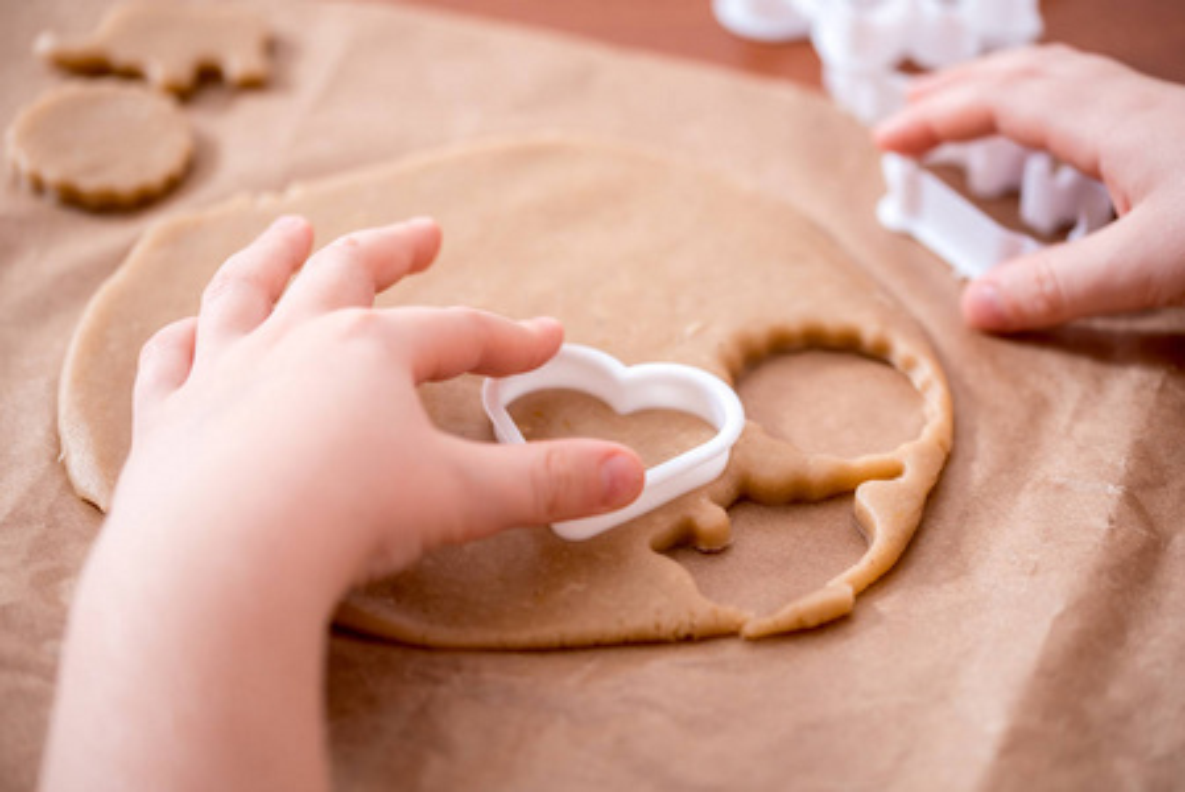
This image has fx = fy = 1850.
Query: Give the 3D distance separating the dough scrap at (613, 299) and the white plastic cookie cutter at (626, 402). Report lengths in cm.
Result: approx 4.0 cm
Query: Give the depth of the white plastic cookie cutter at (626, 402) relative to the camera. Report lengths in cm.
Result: It's about 41.7 cm away.
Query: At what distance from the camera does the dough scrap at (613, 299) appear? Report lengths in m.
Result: I'd estimate 0.448 m.
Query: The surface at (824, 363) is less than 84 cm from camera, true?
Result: Yes.
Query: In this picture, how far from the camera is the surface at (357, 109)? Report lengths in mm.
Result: Roughly 525 mm from the viewpoint.
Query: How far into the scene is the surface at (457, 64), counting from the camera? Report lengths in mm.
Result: Roughly 544 mm.
